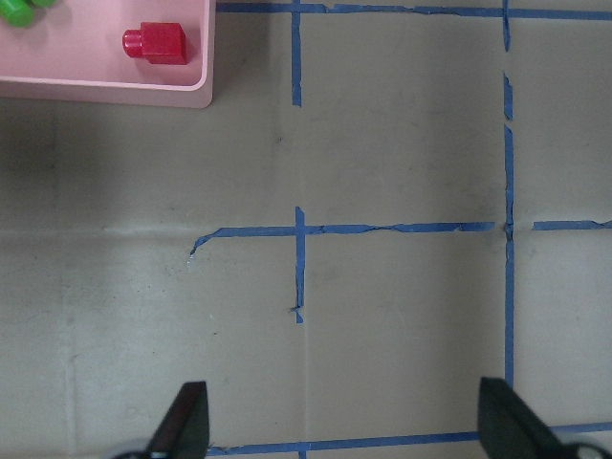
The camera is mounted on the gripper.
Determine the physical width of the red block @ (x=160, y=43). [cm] 4.0 centimeters
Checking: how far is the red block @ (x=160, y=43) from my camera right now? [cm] 43.7 centimeters
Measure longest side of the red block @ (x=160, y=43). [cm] 6.1 centimeters
